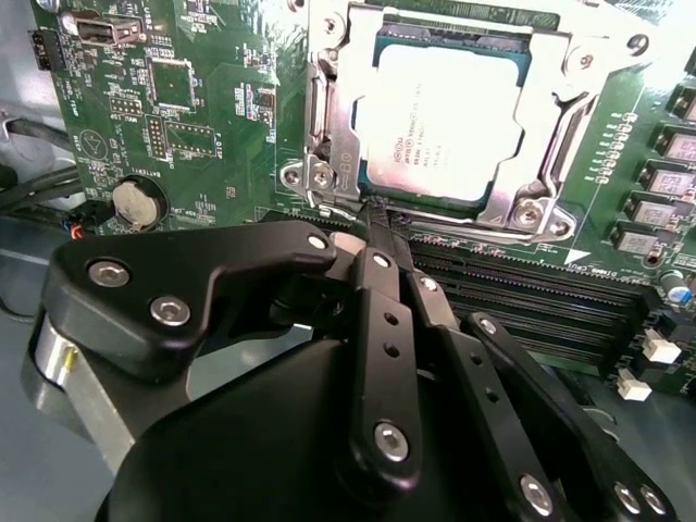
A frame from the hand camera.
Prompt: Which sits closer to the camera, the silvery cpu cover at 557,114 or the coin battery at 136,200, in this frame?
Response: silvery cpu cover

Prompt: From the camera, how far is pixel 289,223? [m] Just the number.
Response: 0.111

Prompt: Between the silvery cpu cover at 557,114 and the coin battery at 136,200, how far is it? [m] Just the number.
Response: 0.154

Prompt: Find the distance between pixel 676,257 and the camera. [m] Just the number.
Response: 0.139

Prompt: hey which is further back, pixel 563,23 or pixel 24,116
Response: pixel 24,116

